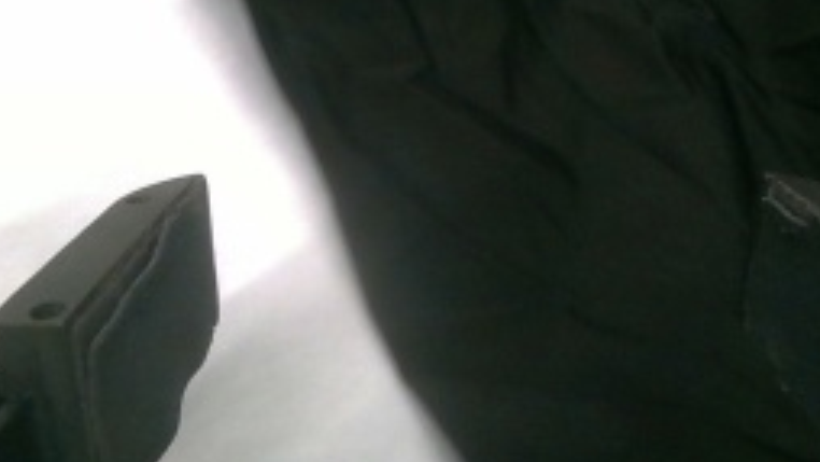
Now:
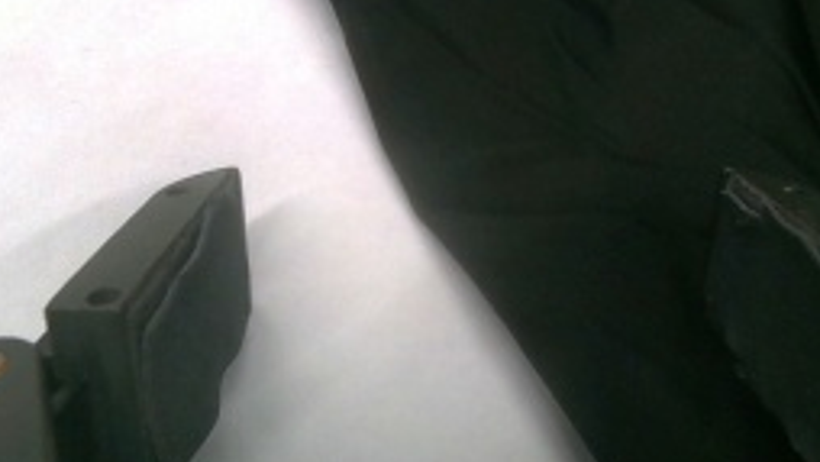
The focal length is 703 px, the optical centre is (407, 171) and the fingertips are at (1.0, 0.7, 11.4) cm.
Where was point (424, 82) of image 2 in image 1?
[404, 237]
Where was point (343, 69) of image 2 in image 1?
[331, 235]
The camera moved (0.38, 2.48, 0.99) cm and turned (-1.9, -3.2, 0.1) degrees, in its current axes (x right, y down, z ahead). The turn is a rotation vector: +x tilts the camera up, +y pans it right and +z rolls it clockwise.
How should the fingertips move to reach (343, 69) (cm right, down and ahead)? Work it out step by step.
Same point in image 1: (331, 235)
Lens distortion: small
Without the rotation = (331, 235) rotated by (1.9, 3.2, -0.1) degrees = (371, 211)
Disparity in y = 211 - 69 = 142 px
Pixels from centre = 211 - 171 = 40 px
Depth = (focal length * move down - pixels from centre * move ahead) / disparity = (703 * 2.48 - 40 * 0.99) / 142 = (1743.44 - 39.6) / 142 = 1703.84 / 142 = 12.0 cm
Right of the camera = (x - centre x) * depth / focal length = (343 - 407) * 12.0 / 703 = -1.1 cm
Down from the camera = (y - centre y) * depth / focal length = (69 - 171) * 12.0 / 703 = -1.7 cm
Offset = (right, down, depth) - fingertips = (-1.1, -1.7, 12.0) - (1.0, 0.7, 11.4) = (-2.1, -2.4, 0.6) cm
Between the fingers? no
